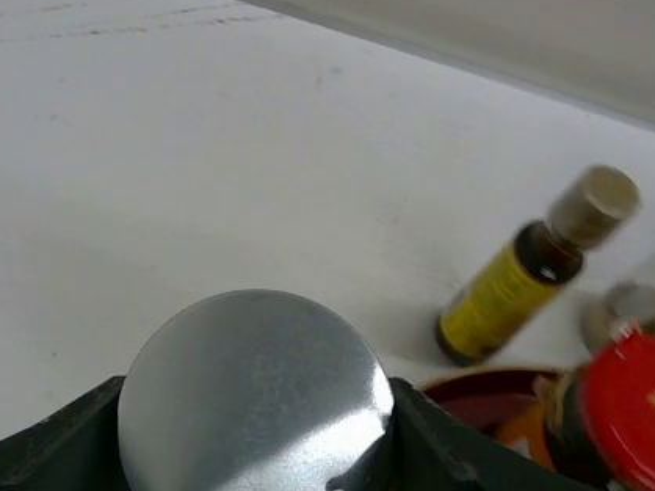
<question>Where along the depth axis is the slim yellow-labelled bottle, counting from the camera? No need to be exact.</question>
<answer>11 inches</answer>
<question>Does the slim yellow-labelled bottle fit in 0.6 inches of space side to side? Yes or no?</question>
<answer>no</answer>
